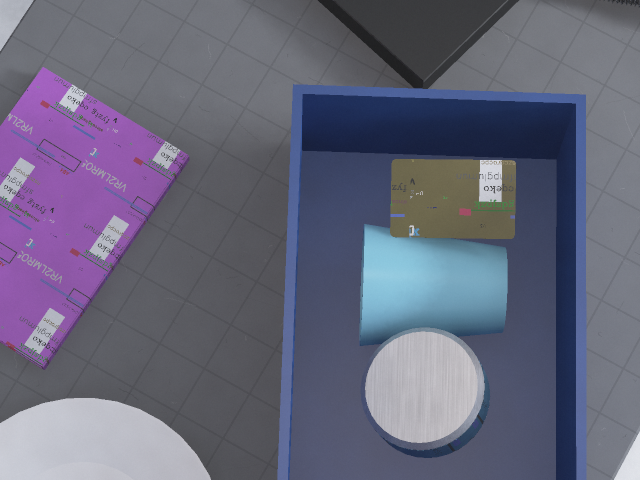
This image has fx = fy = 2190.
The distance separating the book at (69, 207) and the card at (453, 198) is roughly 28 cm.
The Euclidean distance from the can at (425, 392) to the cup at (430, 286) measures 7 cm.
The distance between the lens and the cup at (430, 286) is 150 cm.
Relative to the camera, the surface at (634, 470) sits at a depth of 248 cm.
The surface at (6, 202) and the surface at (555, 189) are 40 cm apart.
From the lens, the can at (425, 392) is about 148 cm away.
